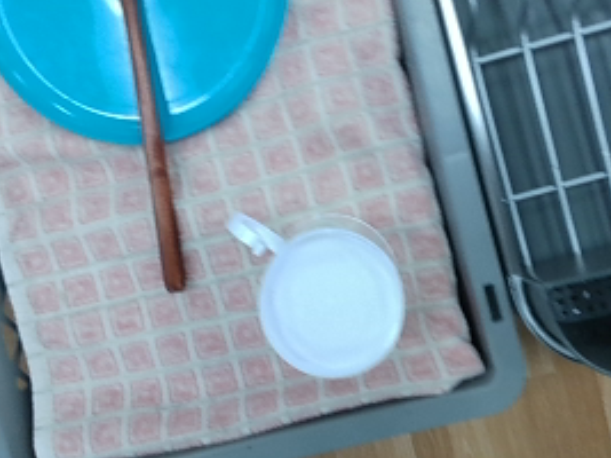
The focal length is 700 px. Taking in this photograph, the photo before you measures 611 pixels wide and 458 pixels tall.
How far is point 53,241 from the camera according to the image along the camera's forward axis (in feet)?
1.326

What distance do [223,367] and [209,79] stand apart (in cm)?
16.0

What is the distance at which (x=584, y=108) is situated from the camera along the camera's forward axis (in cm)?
43.2

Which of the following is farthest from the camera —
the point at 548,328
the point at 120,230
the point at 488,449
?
the point at 488,449

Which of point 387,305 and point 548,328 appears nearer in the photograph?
point 387,305

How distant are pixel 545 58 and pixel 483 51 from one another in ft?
0.124

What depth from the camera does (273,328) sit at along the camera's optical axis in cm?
31.5

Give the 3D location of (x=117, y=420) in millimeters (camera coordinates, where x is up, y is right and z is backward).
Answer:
(-107, -105, -395)

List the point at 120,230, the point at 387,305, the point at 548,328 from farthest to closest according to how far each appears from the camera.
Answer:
the point at 120,230, the point at 548,328, the point at 387,305

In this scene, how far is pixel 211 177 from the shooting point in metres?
0.386

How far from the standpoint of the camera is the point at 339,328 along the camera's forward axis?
0.318 m

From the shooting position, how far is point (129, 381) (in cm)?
40.6

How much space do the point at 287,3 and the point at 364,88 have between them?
60 millimetres

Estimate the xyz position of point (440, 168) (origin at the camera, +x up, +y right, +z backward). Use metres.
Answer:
(0.031, 0.070, -0.362)

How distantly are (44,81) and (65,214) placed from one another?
2.91 inches

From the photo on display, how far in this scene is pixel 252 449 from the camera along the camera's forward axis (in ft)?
1.235

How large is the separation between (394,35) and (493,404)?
0.656 feet

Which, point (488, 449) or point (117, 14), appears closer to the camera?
point (117, 14)

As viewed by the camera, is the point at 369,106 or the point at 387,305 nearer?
the point at 387,305

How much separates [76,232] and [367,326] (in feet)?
0.605

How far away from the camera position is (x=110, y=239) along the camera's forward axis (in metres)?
0.398

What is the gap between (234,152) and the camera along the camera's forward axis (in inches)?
15.21

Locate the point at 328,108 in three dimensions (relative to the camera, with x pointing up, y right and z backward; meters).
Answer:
(0.065, 0.012, -0.380)
